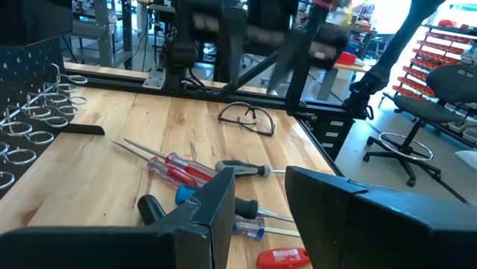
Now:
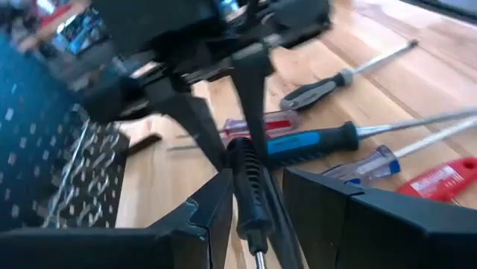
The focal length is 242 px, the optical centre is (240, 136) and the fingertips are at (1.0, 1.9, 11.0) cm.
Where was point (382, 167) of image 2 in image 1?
[254, 230]
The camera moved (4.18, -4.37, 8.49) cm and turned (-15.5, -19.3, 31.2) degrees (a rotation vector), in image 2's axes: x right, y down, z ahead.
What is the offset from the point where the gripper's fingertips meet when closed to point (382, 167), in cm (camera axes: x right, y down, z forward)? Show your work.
In image 1: (254, 230)
Lens distortion: small
Corrected for the turn = (254, 230) rotated by (15.5, 19.3, -31.2) degrees = (367, 125)
Disparity in y = 125 − 167 = -42 px
Pixels from centre = 125 − 136 = -11 px
Depth = (focal length × move down − pixels from centre × move ahead) ÷ disparity = (242 × (-4.37) − (-11) × 8.49) ÷ (-42) = (-1057.54 − (-93.39)) ÷ (-42) = -964.15 ÷ (-42) = 23.0 cm
Right of the camera = (x − centre x) × depth ÷ focal length = (382 − 240) × 23.0 ÷ 242 = 13.5 cm
Down from the camera = (y − centre y) × depth ÷ focal length = (167 − 136) × 23.0 ÷ 242 = 2.9 cm
From the fingertips = (right, down, depth) − fingertips = (13.5, 2.9, 23.0) − (1.0, 1.9, 11.0) = (12.5, 1.0, 12.0) cm
Is that point where the fingertips would close? no
